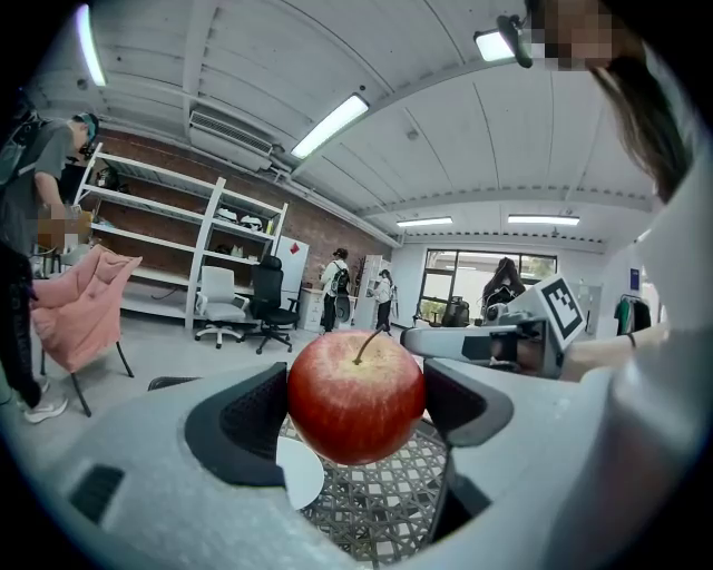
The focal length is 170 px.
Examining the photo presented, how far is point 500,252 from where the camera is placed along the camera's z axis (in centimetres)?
363.9

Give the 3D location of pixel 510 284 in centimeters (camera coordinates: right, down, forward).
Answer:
(139.7, 2.6, 120.9)

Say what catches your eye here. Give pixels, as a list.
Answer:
- shelves [167,224]
- red apple [358,395]

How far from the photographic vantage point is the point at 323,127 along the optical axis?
1.36 meters

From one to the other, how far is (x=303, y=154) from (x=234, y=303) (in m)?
2.19

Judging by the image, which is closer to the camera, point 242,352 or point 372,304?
point 242,352

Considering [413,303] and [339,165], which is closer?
[339,165]

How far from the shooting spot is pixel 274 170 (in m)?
2.35

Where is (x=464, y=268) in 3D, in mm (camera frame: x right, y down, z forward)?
(3077, -366, 4336)

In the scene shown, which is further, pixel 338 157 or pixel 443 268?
pixel 443 268

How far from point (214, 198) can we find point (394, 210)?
3.20 metres

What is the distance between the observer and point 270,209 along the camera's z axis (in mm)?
2262

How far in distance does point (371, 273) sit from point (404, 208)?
1.98 meters

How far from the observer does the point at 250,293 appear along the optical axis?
87.53 inches

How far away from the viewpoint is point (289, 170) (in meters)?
2.53

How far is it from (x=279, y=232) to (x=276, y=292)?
90.1 centimetres

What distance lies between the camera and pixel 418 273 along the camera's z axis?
5.10m

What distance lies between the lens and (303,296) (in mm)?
3113
